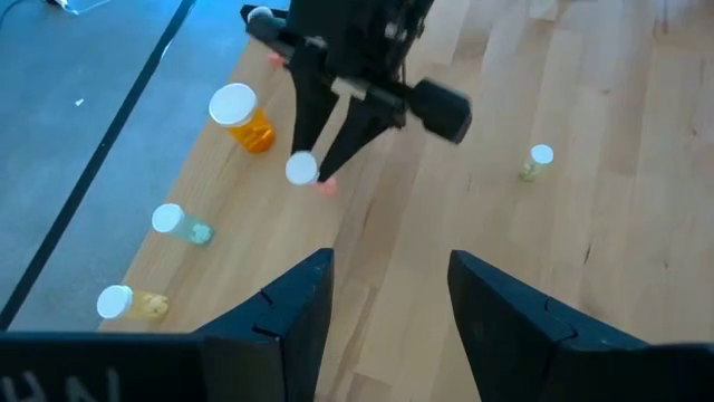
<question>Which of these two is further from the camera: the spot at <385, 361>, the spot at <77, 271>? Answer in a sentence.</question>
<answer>The spot at <77, 271> is the farther one.</answer>
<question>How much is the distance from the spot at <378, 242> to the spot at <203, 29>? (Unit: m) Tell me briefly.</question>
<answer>About 1.66 meters.</answer>
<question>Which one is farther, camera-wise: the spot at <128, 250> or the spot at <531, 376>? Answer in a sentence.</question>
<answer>The spot at <128, 250> is further.</answer>
